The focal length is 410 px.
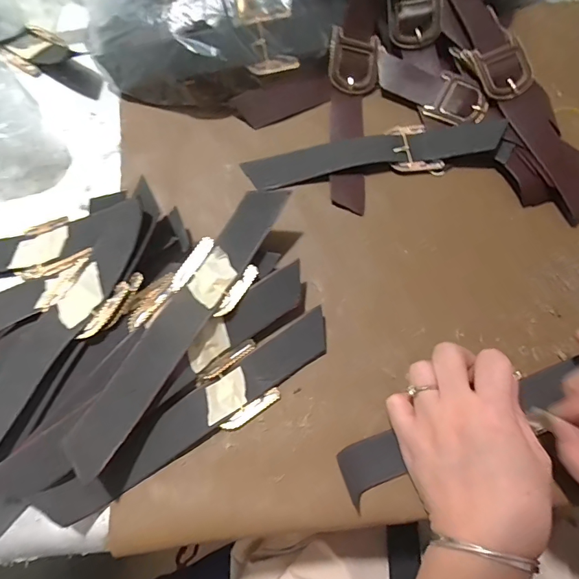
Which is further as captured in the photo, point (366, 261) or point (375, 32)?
point (375, 32)

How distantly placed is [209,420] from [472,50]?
1.270 ft

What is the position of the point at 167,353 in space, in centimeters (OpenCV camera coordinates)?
(-8.4, 4.4, 27.9)

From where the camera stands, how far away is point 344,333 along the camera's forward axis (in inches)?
12.56

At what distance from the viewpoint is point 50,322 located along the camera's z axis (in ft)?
0.907

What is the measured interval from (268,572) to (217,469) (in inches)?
8.11

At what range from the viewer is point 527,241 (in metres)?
0.344

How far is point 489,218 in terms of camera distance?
14.03 inches

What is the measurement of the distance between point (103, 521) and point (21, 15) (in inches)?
17.74

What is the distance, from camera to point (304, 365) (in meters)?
0.309

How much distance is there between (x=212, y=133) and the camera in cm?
37.0

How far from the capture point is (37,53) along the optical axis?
39.2 cm

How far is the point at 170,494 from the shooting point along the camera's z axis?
11.02 inches

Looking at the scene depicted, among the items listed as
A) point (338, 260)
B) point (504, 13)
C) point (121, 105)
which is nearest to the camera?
point (338, 260)

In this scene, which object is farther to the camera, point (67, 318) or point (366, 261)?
point (366, 261)

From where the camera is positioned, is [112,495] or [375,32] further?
[375,32]

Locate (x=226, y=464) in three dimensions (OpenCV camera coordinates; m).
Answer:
(-0.044, 0.122, 0.286)

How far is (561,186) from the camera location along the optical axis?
0.348 m

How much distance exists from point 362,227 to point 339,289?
61 millimetres

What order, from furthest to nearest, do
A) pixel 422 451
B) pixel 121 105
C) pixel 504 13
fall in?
pixel 504 13, pixel 121 105, pixel 422 451

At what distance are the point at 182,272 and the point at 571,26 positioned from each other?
493 millimetres

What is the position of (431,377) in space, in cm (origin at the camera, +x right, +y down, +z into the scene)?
(9.7, 6.0, 27.7)

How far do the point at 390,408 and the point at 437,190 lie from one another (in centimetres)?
19.6
